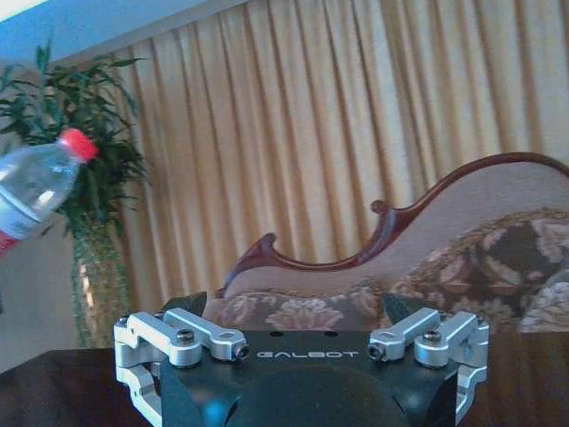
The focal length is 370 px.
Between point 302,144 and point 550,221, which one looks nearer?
point 550,221

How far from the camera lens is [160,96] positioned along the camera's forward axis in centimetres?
257.7

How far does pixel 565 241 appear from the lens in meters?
1.22

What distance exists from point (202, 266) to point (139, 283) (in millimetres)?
553

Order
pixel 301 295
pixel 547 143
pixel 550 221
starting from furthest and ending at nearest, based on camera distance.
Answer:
pixel 547 143
pixel 301 295
pixel 550 221

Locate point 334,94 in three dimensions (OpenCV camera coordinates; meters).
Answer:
(0.299, -0.716, 2.220)

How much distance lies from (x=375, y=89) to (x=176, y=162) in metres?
1.41

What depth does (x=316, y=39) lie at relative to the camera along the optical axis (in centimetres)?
223.0

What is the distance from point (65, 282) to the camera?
8.888 feet

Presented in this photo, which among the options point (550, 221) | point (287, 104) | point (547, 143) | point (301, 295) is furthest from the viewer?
point (287, 104)

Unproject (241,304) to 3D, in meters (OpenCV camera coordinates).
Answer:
(-0.190, 0.398, 1.613)

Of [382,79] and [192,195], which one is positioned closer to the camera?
[382,79]

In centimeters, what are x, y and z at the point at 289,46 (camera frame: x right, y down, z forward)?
(2.9, -103.9, 228.4)

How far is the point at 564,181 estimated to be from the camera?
1.45 meters

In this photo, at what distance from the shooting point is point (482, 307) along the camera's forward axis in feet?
4.18

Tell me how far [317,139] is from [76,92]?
142.1 cm

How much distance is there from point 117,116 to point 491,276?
6.655 ft

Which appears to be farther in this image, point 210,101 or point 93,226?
point 210,101

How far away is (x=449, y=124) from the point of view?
208.7 centimetres

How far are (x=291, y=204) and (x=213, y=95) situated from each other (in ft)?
2.96

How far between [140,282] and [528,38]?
286.7cm

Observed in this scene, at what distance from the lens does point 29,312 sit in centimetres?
244.7

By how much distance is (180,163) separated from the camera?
257.2 cm
